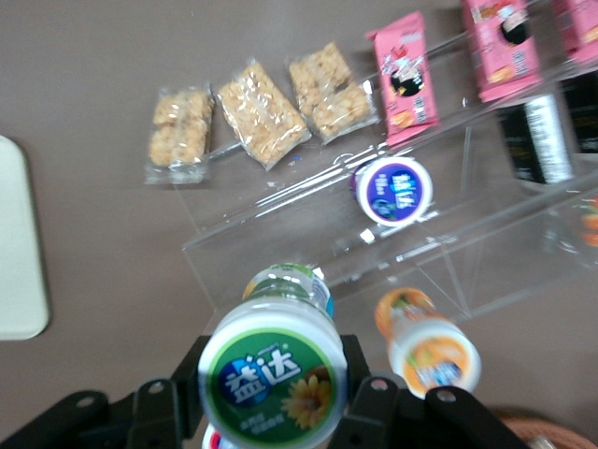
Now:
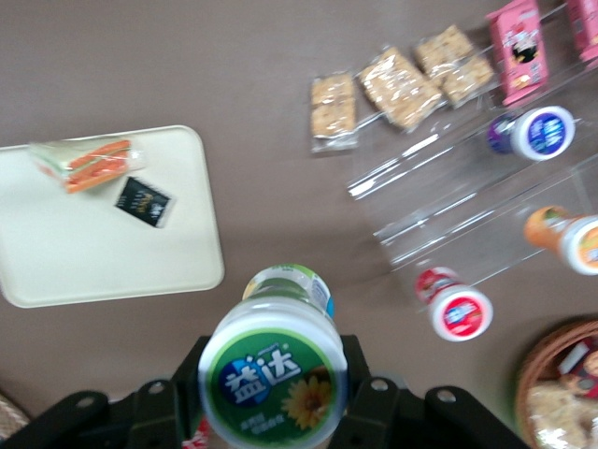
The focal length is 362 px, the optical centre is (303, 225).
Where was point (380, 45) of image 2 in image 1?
[247, 58]
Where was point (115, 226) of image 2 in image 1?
out of view
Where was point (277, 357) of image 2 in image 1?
moved
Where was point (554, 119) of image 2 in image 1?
[403, 174]
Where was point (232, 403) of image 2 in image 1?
moved
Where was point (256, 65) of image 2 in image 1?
[95, 68]
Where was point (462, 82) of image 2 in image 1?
[332, 113]
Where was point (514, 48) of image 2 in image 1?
[394, 76]
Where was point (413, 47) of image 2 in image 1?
[286, 65]
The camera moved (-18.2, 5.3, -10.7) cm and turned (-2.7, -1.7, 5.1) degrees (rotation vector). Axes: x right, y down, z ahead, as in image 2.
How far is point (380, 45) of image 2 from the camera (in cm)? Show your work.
In image 1: (247, 58)
Lens distortion: small
With the camera's turn undone = (247, 58) rotated by (2.7, 1.7, -5.1) degrees = (241, 43)
Parallax in x = 241 − 380 = -139 px
Pixels from centre = 241 − 303 = -62 px
Depth = (focal length × move right − pixels from centre × move ahead) / parallax = (362 × (-18.2) − (-62) × (-10.7)) / (-139) = (-6588.4 − 663.4) / (-139) = -7251.8 / (-139) = 52.2 cm
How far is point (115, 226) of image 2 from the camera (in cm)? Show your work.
In image 1: out of view, so can't triangulate
Depth by eye ≈ 58.7 cm
